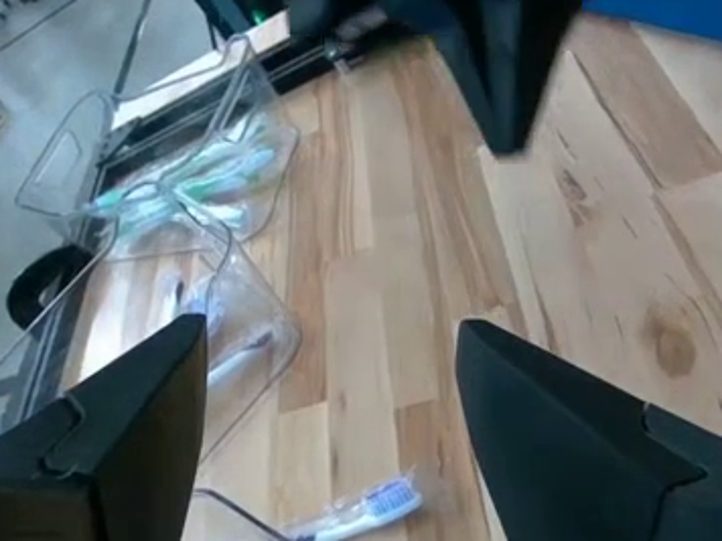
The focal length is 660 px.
deeper object, the surface at (364,355) vs the surface at (155,100) ... the surface at (155,100)
the surface at (177,396) camera range ... 0.083 metres
range to the surface at (78,13) ... 4.796 metres
viewer distance to the surface at (499,108) ... 0.257 metres
depth to the surface at (595,7) ... 0.535 metres
the surface at (364,355) to the surface at (595,7) dist ... 0.334 metres
